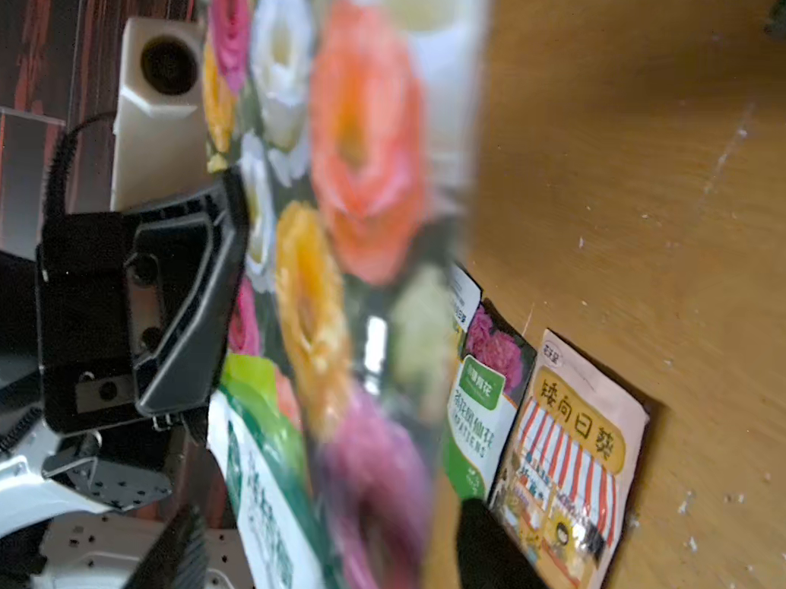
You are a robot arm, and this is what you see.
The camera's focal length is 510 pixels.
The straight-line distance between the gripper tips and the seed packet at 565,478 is 11 inches.
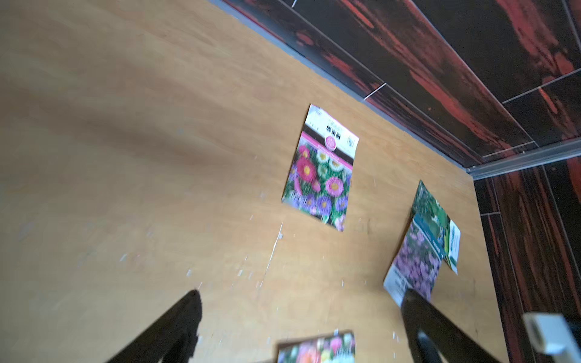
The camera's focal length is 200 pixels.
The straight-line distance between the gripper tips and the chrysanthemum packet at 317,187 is 9 inches.
